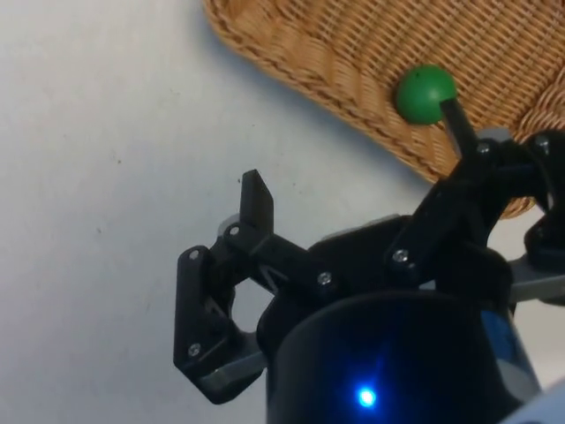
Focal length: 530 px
viewer distance to the basket near <308, 54>	0.384 m
the ball depth (from camera)	0.393 m
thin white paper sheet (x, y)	Not in this picture
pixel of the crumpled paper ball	Crumpled paper ball not visible
